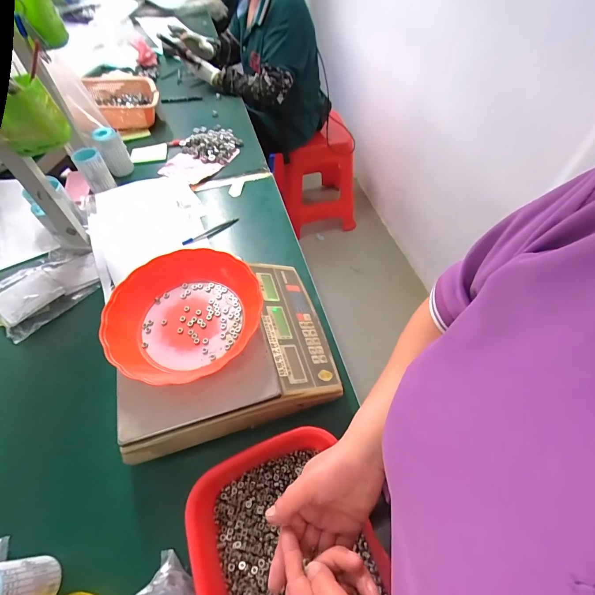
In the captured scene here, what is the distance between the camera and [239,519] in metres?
0.43

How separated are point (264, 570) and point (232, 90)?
1.39 meters

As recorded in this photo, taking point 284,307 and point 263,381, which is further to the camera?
point 284,307

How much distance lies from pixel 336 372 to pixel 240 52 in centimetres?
155.9

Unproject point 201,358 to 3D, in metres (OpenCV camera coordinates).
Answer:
(-0.133, 0.084, 0.452)

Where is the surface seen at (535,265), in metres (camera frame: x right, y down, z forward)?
(0.143, -0.020, 0.197)

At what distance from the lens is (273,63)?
1.21 metres

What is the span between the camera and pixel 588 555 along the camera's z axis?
0.458ft

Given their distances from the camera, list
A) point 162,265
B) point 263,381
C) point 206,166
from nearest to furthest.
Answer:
point 263,381, point 162,265, point 206,166

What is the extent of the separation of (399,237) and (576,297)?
159.7 centimetres

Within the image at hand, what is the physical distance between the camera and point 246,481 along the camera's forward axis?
449 mm

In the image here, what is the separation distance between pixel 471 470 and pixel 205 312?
0.40m

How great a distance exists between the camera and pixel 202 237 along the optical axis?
74.9 centimetres

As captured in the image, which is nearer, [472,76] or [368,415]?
[368,415]

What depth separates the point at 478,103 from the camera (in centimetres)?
54.6

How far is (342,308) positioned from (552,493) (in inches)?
54.07

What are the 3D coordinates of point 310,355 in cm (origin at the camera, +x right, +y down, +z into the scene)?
(2.0, 9.1, 51.5)

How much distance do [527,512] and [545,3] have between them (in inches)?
20.98

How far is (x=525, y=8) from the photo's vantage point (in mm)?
361

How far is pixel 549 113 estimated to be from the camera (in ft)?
2.03

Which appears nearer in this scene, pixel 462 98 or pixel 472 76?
pixel 472 76

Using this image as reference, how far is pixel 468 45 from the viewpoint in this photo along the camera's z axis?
363 mm

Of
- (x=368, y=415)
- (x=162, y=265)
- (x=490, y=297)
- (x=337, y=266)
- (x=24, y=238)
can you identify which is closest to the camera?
(x=490, y=297)
